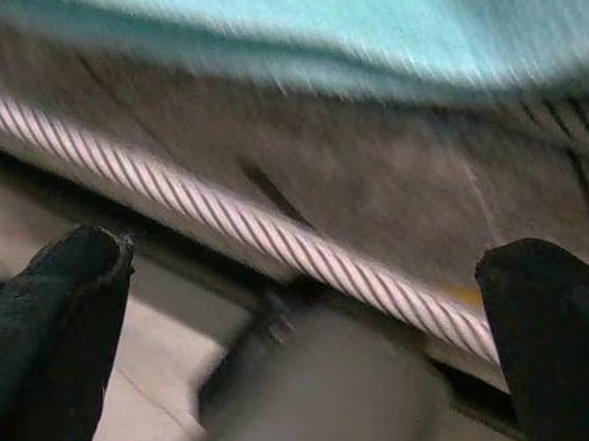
Operator: In three-dimensional space, how far apart are the point at (349, 204) and the point at (397, 84)?
Robot: 47mm
Operator: depth check: the point at (349, 204) beyond the point at (268, 310)? Reply YES or NO.
Robot: NO
Operator: Estimate, in the real 3D scene, the distance from the point at (343, 237) to the point at (137, 15).
Robot: 81mm
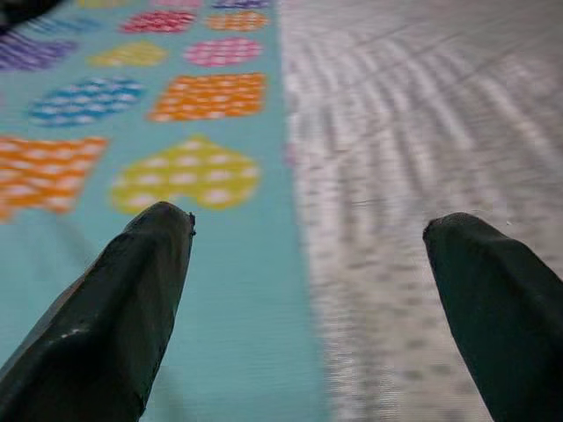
Operator: In three-dimensional space, how far apart are the point at (246, 328) and the point at (265, 149)?
Robot: 199mm
Operator: depth check: the point at (361, 362) beyond the point at (152, 19)? Reply YES or NO.
Robot: NO
Operator: Estimate, in the real 3D scene, the distance from the point at (119, 190) to the point at (361, 362).
Robot: 243mm
